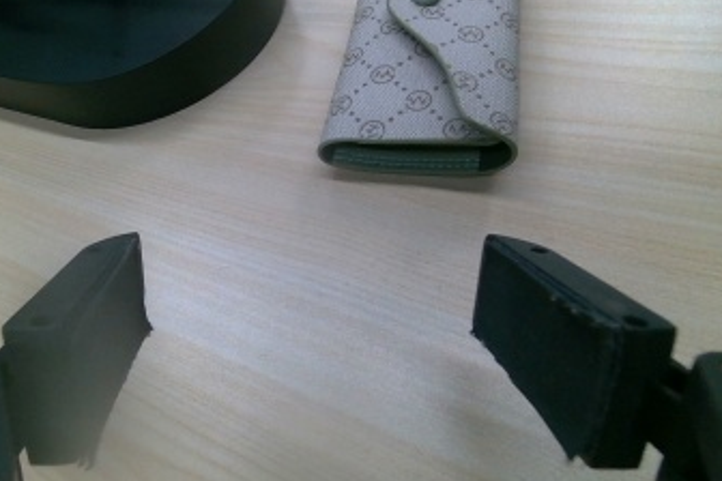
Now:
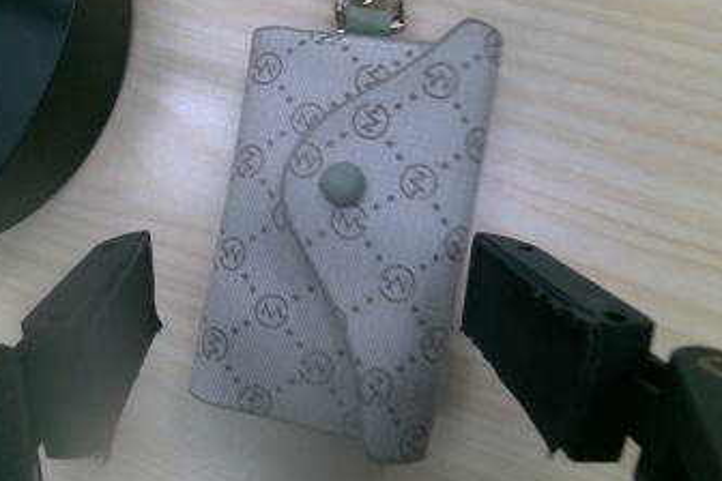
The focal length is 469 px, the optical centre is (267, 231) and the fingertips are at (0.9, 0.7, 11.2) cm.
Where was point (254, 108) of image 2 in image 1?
out of view
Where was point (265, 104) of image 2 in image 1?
out of view
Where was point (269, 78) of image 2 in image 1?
out of view
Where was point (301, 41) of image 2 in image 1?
out of view
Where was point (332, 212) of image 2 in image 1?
[421, 9]
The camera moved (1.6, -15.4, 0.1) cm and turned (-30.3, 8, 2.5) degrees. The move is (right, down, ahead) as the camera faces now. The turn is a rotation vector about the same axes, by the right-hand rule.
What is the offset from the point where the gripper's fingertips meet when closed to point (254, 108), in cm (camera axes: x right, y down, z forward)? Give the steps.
Same point in image 1: out of view, so can't triangulate
Estimated depth ≈ 12.0 cm
Right of the camera = (x - centre x) * depth / focal length = (254 - 267) * 12.0 / 469 = -0.3 cm
Down from the camera = (y - centre y) * depth / focal length = (108 - 231) * 12.0 / 469 = -3.1 cm
Offset = (right, down, depth) - fingertips = (-0.3, -3.1, 12.0) - (0.9, 0.7, 11.2) = (-1.2, -3.8, 0.8) cm
Between the fingers? no
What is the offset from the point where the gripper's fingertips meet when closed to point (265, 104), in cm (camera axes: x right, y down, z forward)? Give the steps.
Same point in image 1: out of view, so can't triangulate
Estimated depth ≈ 11.8 cm
Right of the camera = (x - centre x) * depth / focal length = (265 - 267) * 11.8 / 469 = -0.1 cm
Down from the camera = (y - centre y) * depth / focal length = (104 - 231) * 11.8 / 469 = -3.2 cm
Offset = (right, down, depth) - fingertips = (-0.1, -3.2, 11.8) - (0.9, 0.7, 11.2) = (-1.0, -3.9, 0.6) cm
Between the fingers? no
